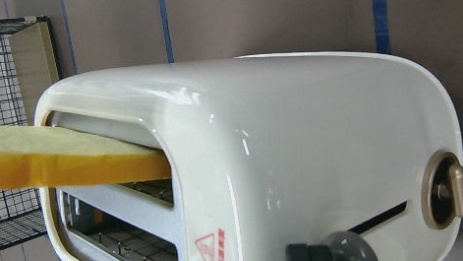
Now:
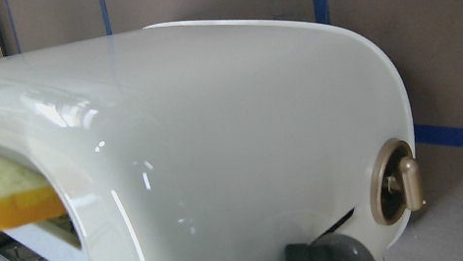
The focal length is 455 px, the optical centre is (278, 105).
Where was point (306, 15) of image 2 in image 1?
[368, 49]
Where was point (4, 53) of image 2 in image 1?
[62, 76]
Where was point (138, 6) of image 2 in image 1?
[202, 38]
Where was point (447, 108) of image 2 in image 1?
out of view
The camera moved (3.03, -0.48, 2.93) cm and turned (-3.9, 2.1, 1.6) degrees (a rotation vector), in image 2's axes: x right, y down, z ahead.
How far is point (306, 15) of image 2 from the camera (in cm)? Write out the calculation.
Same point in image 1: (368, 49)
Lens distortion: small
Without the rotation = (368, 49) rotated by (3.9, -2.1, -1.6) degrees = (350, 15)
Parallax in x = 350 − 306 = 44 px
Pixels from centre = 350 − 278 = 72 px
Depth = (focal length × move right − pixels from centre × move ahead) ÷ parallax = (455 × 3.03 − 72 × 2.93) ÷ 44 = (1378.65 − 210.96) ÷ 44 = 1167.69 ÷ 44 = 26.5 cm
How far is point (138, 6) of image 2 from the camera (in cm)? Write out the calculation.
Same point in image 1: (202, 38)
Lens distortion: small
Without the rotation = (202, 38) rotated by (3.9, -2.1, -1.6) degrees = (181, 8)
Parallax in x = 181 − 138 = 43 px
Pixels from centre = 181 − 278 = -97 px
Depth = (focal length × move right − pixels from centre × move ahead) ÷ parallax = (455 × 3.03 − (-97) × 2.93) ÷ 43 = (1378.65 − (-284.21)) ÷ 43 = 1662.86 ÷ 43 = 38.7 cm
